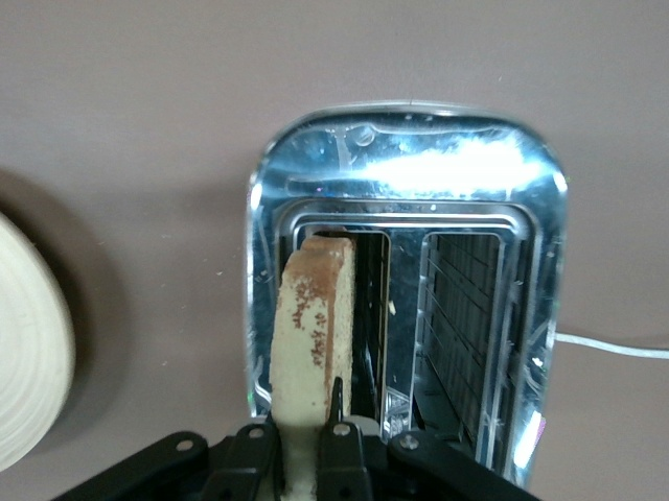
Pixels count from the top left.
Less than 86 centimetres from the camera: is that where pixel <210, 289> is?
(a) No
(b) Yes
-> (b) Yes
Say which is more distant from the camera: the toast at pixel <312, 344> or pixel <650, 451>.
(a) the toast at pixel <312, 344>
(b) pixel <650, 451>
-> (b) pixel <650, 451>
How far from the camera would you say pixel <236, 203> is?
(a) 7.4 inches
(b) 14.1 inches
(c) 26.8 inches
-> (b) 14.1 inches
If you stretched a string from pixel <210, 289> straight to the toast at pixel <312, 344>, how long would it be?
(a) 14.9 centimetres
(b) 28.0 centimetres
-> (b) 28.0 centimetres
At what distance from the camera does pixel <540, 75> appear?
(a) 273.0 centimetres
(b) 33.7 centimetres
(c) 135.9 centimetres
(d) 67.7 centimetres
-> (b) 33.7 centimetres
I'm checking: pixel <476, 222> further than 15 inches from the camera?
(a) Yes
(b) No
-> (b) No
